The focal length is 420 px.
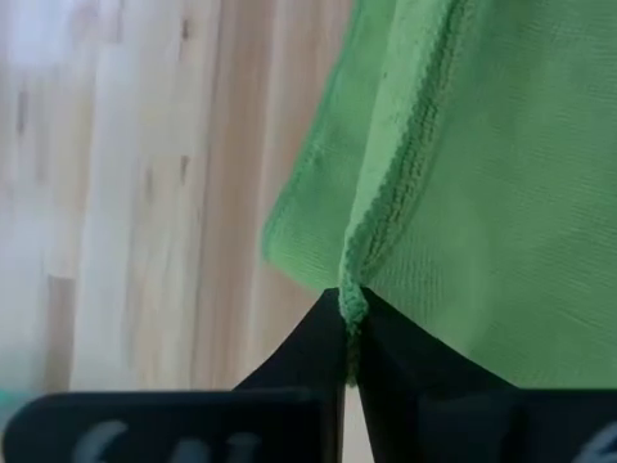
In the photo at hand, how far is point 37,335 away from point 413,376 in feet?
0.997

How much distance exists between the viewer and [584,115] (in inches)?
5.51

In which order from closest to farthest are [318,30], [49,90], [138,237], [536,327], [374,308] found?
[374,308], [536,327], [318,30], [138,237], [49,90]

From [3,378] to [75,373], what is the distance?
0.084 meters

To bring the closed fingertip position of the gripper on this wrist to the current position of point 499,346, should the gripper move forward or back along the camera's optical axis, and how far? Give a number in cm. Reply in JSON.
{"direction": "forward", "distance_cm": 4.0}

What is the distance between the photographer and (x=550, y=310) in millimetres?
142

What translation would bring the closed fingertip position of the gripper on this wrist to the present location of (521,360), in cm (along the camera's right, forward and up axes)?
(6.5, 3.6, -2.5)

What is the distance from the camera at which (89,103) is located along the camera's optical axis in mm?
266

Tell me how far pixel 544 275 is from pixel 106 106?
0.256 metres

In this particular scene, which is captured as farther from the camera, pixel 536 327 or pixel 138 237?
pixel 138 237

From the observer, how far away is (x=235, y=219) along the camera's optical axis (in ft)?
0.691

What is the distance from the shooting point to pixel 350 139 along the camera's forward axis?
17.8cm

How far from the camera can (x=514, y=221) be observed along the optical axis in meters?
0.148

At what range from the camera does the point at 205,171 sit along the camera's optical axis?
221mm

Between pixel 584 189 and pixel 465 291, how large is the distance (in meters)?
0.052

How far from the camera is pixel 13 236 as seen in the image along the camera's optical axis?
0.988 ft

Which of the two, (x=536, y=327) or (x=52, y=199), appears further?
(x=52, y=199)

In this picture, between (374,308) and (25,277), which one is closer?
(374,308)

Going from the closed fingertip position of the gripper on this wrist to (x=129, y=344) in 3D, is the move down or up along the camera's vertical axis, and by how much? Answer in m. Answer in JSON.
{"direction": "down", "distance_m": 0.046}

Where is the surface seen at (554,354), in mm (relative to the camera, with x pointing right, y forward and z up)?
(84, 141, -42)

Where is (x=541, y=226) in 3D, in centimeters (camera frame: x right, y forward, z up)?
(8.1, 14.4, 0.2)

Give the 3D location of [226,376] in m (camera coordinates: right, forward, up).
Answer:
(-0.041, 0.210, -0.073)

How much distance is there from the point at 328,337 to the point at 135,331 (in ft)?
0.652

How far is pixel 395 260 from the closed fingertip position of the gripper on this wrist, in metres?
0.053

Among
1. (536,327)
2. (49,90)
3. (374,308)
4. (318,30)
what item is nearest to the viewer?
(374,308)

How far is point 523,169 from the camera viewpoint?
0.485 feet

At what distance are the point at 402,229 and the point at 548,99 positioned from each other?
67 mm
